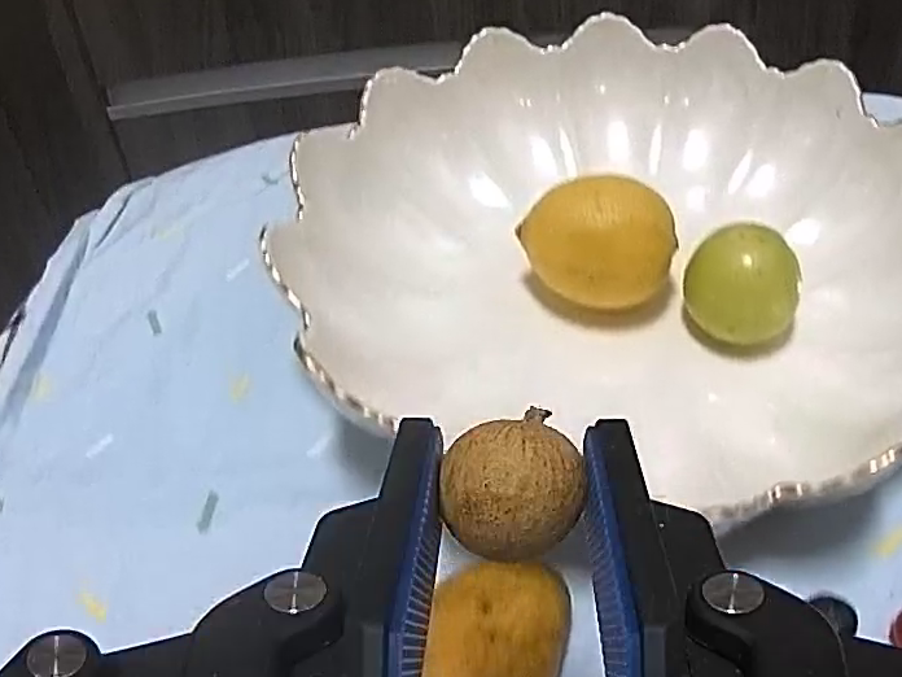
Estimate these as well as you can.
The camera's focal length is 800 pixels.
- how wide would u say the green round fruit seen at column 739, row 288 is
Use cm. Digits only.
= 4.7
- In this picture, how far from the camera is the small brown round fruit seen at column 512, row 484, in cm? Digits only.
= 10.8
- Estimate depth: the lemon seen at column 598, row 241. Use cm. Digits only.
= 31.0
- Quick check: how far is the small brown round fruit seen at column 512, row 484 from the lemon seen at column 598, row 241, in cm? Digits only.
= 20.7
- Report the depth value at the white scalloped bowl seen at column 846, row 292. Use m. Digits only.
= 0.331
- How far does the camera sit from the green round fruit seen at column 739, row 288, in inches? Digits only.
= 11.8
